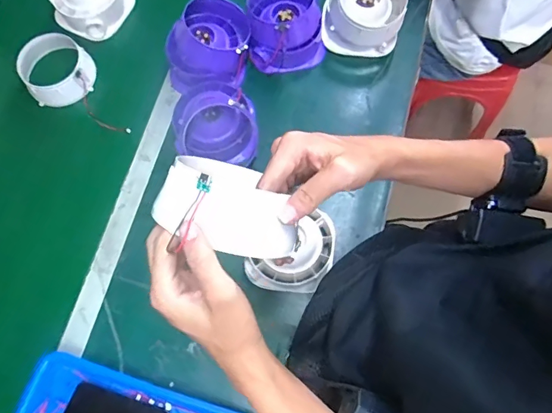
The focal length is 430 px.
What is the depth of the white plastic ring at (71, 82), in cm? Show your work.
Opposite edges: (16, 70), (96, 70)
Physical size ~ 14.5 cm
Size in the image = 96 - 16 = 80 px
Distance from the camera = focal length * physical size / size in the image = 430 * 14.5 / 80 = 77.9 cm
